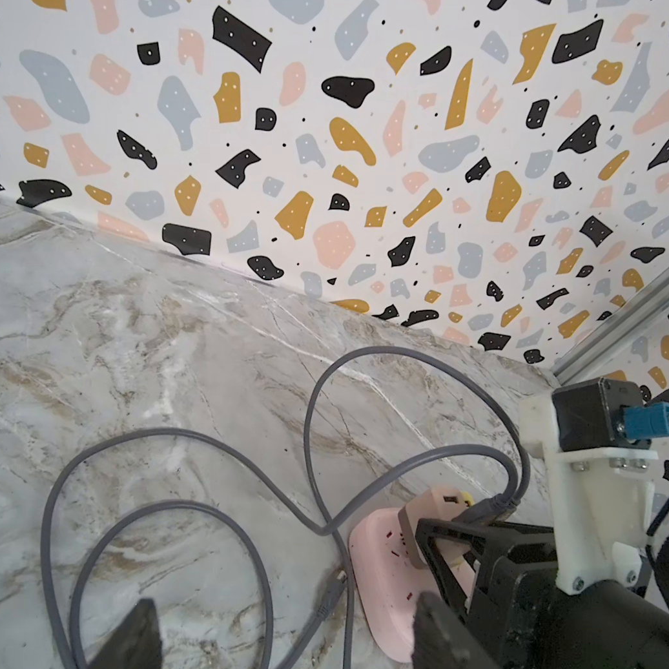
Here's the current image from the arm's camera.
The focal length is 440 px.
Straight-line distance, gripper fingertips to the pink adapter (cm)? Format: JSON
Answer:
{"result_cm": 24.2}
